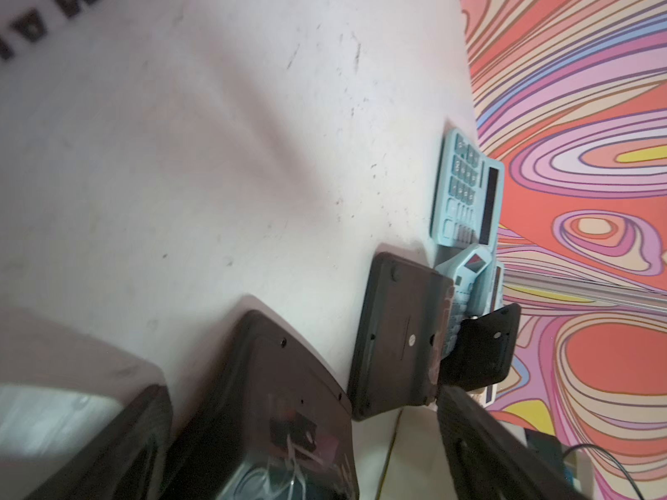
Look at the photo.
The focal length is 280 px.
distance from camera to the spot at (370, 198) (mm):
198
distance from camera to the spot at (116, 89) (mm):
74
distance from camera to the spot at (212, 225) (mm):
104
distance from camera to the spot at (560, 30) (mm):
330
